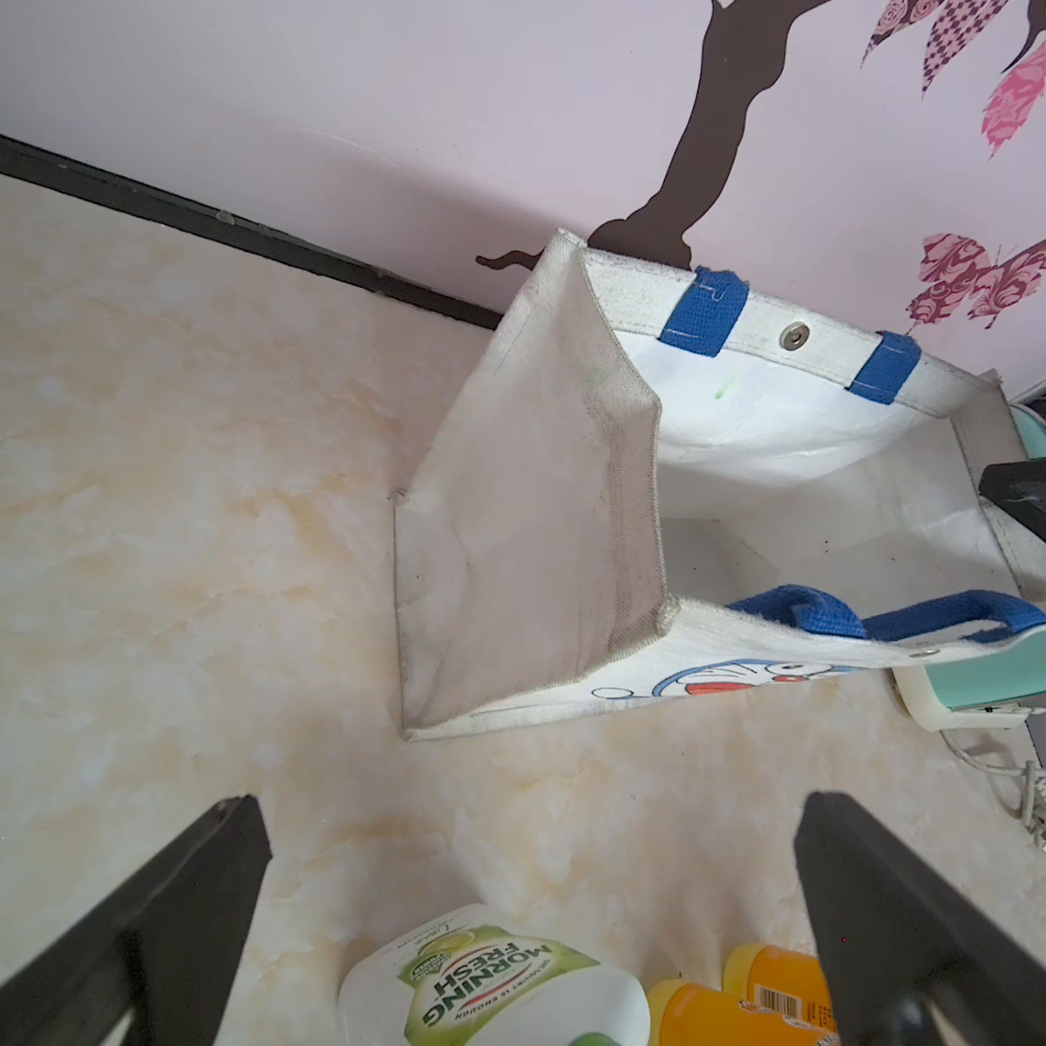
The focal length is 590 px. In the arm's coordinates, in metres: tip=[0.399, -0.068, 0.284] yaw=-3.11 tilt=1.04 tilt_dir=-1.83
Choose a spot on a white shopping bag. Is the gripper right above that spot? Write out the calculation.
White shopping bag: at (691, 451)
Going straight down, the gripper lands at: (299, 842)
Gap right in the picture: about 0.181 m
Gap up in the picture: about 0.201 m
Picture right, in the arm's axes = (cos(yaw), sin(yaw)) = (cos(-3.11), sin(-3.11)) = (-1.000, -0.032)
Picture up, in the arm's axes = (-sin(yaw), cos(yaw)) = (0.032, -1.000)
Move = gap right * picture right + gap up * picture up = 0.181 * (-1.000, -0.032) + 0.201 * (0.032, -1.000) = (-0.175, -0.207) m
Target = tip + move = (0.399, -0.068) + (-0.175, -0.207) = (0.224, -0.275) m
Length of the move = sqrt((-0.175)^2 + (-0.207)^2) = 0.271 m
Lined up (within 0.02 m)? 0.271 >= 0.02, so no
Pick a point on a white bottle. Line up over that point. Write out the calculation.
White bottle: at (465, 982)
Going straight down, the gripper lands at: (299, 842)
Gap right in the picture: about 0.059 m
Gap up in the picture: about -0.046 m
Picture right, in the arm's axes = (cos(yaw), sin(yaw)) = (cos(-3.11), sin(-3.11)) = (-1.000, -0.032)
Picture up, in the arm's axes = (-sin(yaw), cos(yaw)) = (0.032, -1.000)
Move = gap right * picture right + gap up * picture up = 0.059 * (-1.000, -0.032) + (-0.046) * (0.032, -1.000) = (-0.060, 0.044) m
Target = tip + move = (0.399, -0.068) + (-0.060, 0.044) = (0.339, -0.024) m
Length of the move = sqrt((-0.060)^2 + 0.044^2) = 0.074 m
Lined up to begin with (within 0.02 m)? 0.074 >= 0.02, so no
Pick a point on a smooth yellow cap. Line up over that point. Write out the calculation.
Smooth yellow cap: at (738, 967)
Going straight down, the gripper lands at: (299, 842)
Gap right in the picture: about 0.286 m
Gap up in the picture: about -0.067 m
Picture right, in the arm's axes = (cos(yaw), sin(yaw)) = (cos(-3.11), sin(-3.11)) = (-1.000, -0.032)
Picture up, in the arm's axes = (-sin(yaw), cos(yaw)) = (0.032, -1.000)
Move = gap right * picture right + gap up * picture up = 0.286 * (-1.000, -0.032) + (-0.067) * (0.032, -1.000) = (-0.288, 0.058) m
Target = tip + move = (0.399, -0.068) + (-0.288, 0.058) = (0.111, -0.010) m
Length of the move = sqrt((-0.288)^2 + 0.058^2) = 0.294 m
Lined up to begin with (within 0.02 m)? 0.294 >= 0.02, so no
